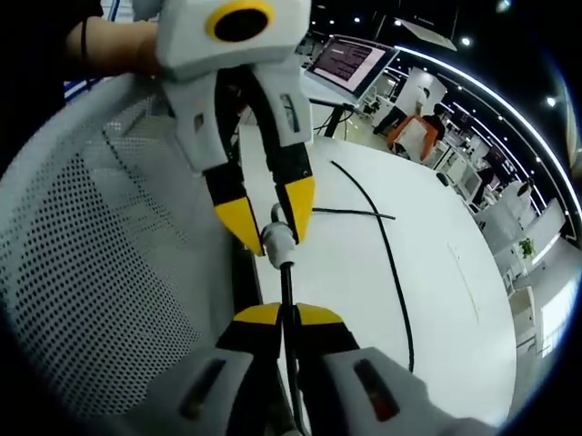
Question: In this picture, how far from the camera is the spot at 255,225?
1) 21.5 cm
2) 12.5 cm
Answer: 2)

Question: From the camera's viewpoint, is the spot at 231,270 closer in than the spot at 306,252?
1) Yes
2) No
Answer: 1)

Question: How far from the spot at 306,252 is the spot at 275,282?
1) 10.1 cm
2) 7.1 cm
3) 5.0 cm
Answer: 2)

